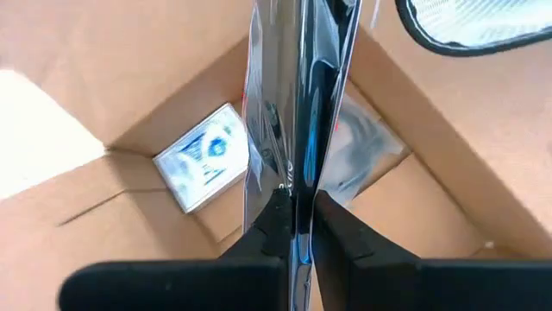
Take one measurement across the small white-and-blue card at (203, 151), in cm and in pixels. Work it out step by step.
Real size ~ 6.7 cm
Endpoints: (189, 130), (227, 187)
Size in the image = sqrt((227 - 189)**2 + (187 - 130)**2) = 69 px
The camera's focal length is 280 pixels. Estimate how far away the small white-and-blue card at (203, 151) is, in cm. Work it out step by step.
Depth = focal length * real size / size in the image = 280 * 6.7 / 69 = 27.2 cm
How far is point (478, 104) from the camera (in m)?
0.18
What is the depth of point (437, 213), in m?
0.26
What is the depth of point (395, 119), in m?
0.25
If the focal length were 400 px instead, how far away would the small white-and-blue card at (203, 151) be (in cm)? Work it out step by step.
Depth = focal length * real size / size in the image = 400 * 6.7 / 69 = 38.8 cm
